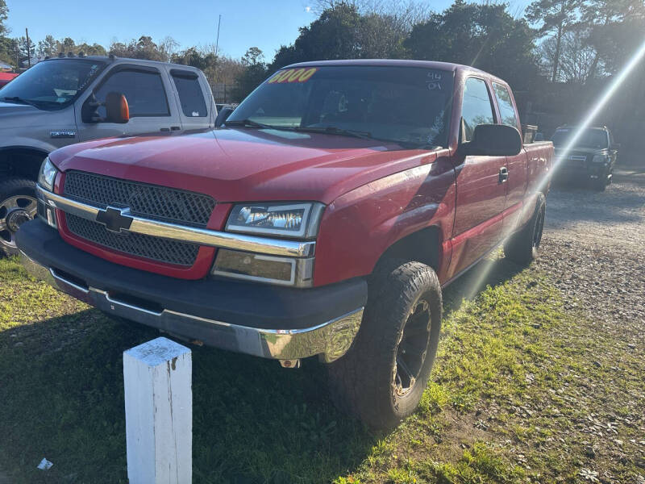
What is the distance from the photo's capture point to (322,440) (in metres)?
2.69

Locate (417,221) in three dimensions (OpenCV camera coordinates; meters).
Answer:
(0.50, -0.11, 2.72)

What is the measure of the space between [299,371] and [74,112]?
11.5ft

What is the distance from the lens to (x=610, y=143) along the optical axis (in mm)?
14875

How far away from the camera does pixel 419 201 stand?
2.75m

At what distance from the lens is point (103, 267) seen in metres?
2.43

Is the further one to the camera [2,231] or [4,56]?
[4,56]

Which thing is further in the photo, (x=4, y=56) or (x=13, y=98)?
(x=4, y=56)

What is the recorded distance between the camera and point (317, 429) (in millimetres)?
2771

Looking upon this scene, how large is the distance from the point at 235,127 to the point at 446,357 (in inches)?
88.3

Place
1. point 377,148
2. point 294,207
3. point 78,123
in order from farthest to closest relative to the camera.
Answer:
point 78,123 > point 377,148 > point 294,207

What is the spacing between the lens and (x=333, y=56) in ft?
97.9

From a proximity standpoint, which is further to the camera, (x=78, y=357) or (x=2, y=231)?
(x=2, y=231)

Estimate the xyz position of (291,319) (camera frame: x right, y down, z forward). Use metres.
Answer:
(-0.12, 0.30, 2.01)

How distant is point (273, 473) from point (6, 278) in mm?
3380

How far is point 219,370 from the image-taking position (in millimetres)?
3254

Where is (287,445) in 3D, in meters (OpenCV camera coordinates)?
(-0.18, 1.05, 2.65)

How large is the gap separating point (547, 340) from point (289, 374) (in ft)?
7.41

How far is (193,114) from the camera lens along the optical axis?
20.2 ft

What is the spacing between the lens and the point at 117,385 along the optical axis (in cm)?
301

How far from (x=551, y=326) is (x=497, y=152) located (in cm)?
203

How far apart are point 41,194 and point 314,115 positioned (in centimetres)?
179

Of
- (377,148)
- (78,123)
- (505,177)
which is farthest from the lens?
(78,123)
